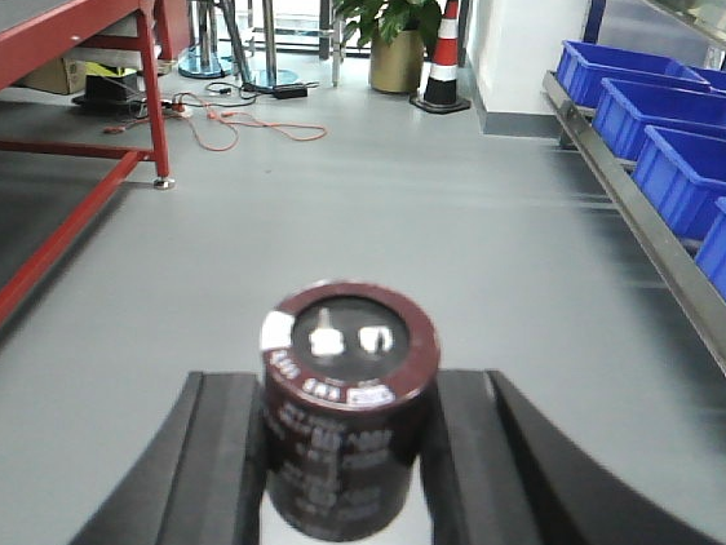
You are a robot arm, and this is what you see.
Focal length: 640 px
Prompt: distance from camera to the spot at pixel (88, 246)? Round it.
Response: 7 feet.

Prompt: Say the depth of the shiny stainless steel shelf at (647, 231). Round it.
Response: 5 feet.

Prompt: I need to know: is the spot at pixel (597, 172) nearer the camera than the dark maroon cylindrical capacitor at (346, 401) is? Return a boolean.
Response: False

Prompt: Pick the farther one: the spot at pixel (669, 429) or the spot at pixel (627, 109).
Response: The spot at pixel (627, 109).

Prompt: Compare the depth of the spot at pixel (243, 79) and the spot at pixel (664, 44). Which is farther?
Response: The spot at pixel (243, 79).

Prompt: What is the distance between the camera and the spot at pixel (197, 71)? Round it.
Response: 11 feet.

